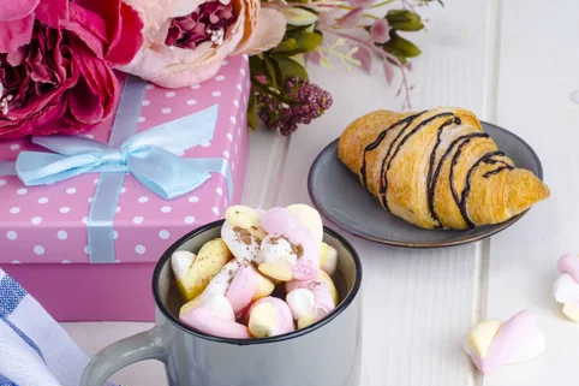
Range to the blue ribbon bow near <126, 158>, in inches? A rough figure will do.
About 29 in
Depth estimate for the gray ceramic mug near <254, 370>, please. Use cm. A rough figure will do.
About 59 cm
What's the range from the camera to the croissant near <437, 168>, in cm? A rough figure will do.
About 76 cm
